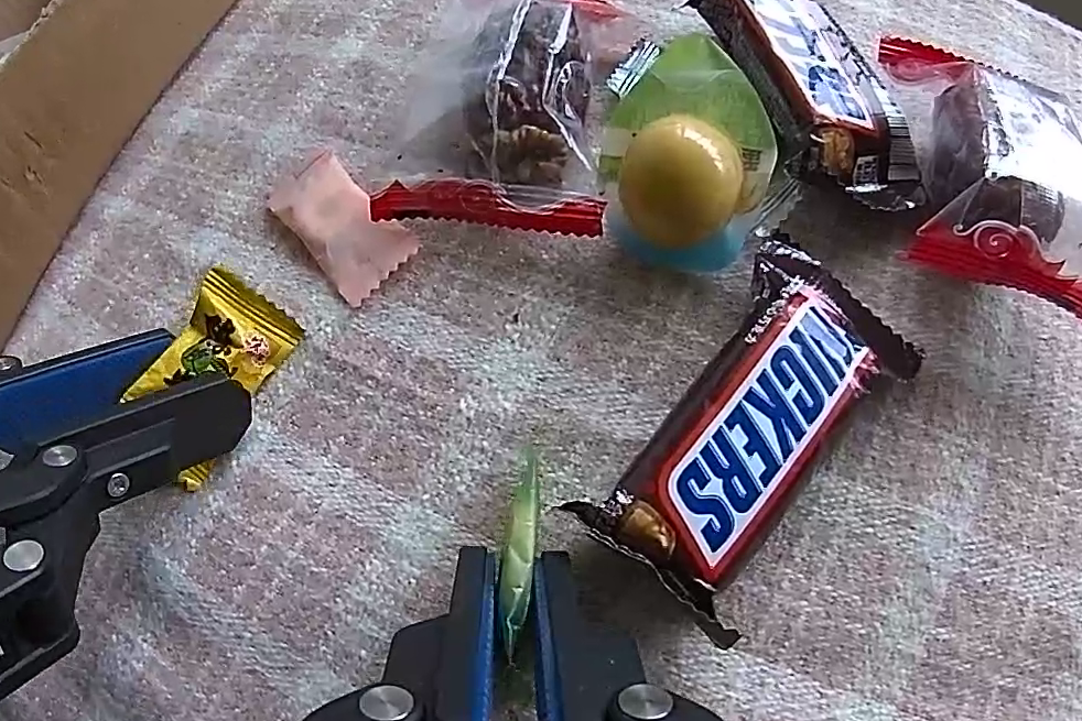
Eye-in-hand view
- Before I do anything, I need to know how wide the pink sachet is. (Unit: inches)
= 0.8
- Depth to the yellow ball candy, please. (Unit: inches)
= 5.0
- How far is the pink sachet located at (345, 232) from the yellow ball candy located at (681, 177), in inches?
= 3.1
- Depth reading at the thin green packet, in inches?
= 4.6
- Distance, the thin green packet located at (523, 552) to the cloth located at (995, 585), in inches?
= 3.8
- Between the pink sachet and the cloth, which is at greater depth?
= pink sachet
